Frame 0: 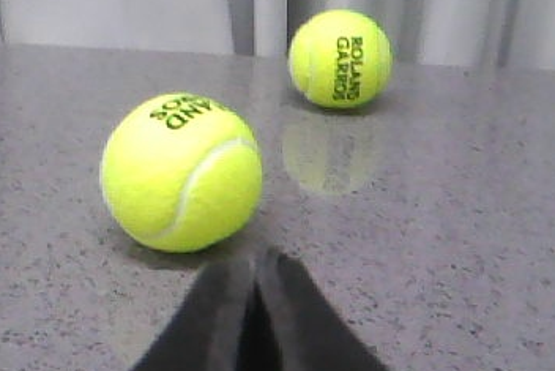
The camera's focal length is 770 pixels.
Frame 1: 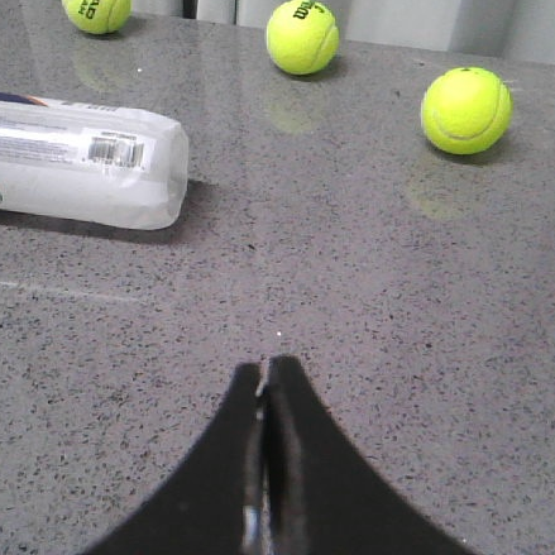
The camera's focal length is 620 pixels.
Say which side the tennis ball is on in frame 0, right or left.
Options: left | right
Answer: left
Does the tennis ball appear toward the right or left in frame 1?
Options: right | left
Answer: right
